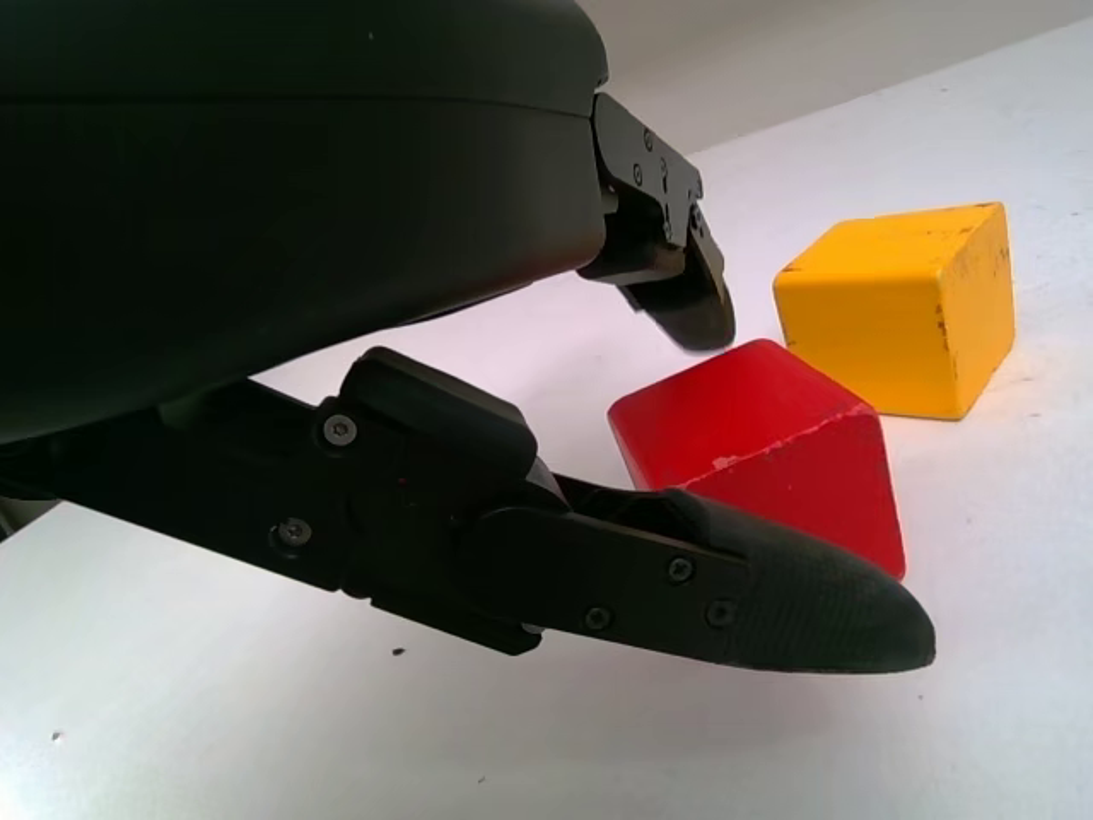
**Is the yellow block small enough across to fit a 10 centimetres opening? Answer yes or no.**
yes

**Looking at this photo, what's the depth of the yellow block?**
The camera is 16.7 centimetres from the yellow block.

